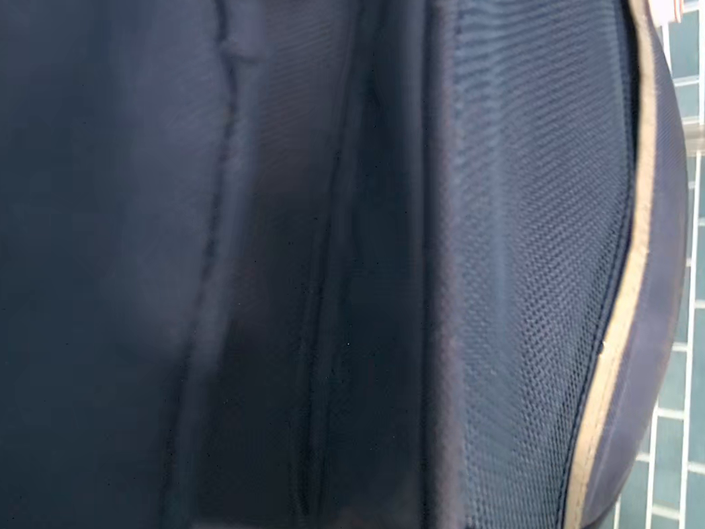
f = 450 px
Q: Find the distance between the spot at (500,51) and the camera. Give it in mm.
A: Its depth is about 82 millimetres.
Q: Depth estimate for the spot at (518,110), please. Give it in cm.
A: It's 8.8 centimetres away.
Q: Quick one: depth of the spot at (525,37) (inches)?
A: About 3.5 inches.
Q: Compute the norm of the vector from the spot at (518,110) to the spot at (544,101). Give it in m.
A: Roughly 0.014 metres.
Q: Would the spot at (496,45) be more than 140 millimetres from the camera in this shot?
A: no
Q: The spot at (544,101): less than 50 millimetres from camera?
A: no
